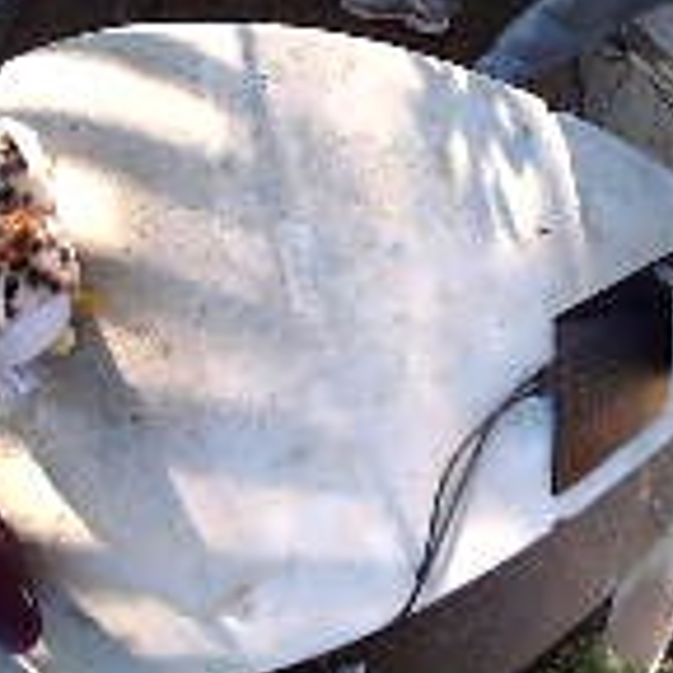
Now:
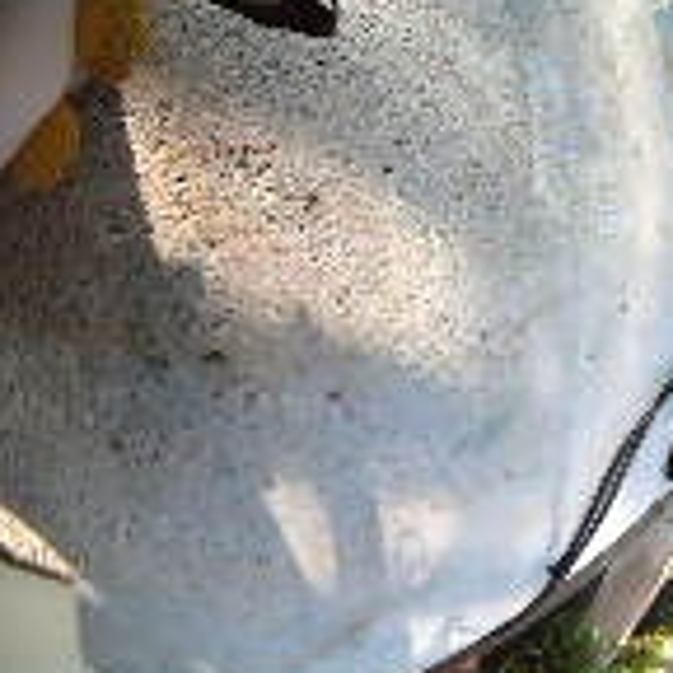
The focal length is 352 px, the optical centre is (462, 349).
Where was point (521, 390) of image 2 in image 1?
[316, 428]
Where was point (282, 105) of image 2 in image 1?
[149, 304]
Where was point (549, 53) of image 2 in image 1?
[296, 217]
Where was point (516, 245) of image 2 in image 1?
[285, 344]
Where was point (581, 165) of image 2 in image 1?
[334, 280]
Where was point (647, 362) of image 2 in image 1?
[453, 397]
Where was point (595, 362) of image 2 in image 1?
[385, 405]
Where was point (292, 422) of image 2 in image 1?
[176, 446]
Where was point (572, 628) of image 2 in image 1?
[583, 656]
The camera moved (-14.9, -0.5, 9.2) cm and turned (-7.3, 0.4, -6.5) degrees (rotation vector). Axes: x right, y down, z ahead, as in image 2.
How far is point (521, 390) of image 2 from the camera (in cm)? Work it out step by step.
Match in image 1: (316, 428)
Lens distortion: too large to triangulate
Depth ≈ 17.0 cm
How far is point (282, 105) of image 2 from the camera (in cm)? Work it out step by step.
Match in image 1: (149, 304)
Lens distortion: too large to triangulate
Depth ≈ 8.1 cm
